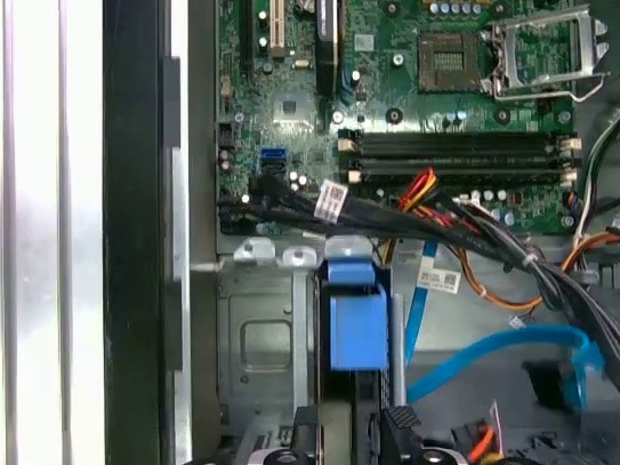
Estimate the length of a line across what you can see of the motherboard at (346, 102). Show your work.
True span ~ 24.3 cm
Opposite edges: (219, 101), (573, 104)
Apparent span = sqrt((573 - 219)**2 + (104 - 101)**2) = 354 px
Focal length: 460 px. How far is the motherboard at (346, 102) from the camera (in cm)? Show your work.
Depth = focal length * true span / apparent span = 460 * 24.3 / 354 = 31.6 cm
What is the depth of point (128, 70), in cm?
14.9
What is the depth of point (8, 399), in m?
0.32
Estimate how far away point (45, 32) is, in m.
0.32
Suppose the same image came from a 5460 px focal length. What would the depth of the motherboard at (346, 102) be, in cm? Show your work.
Depth = focal length * true span / apparent span = 5460 * 24.3 / 354 = 374.8 cm
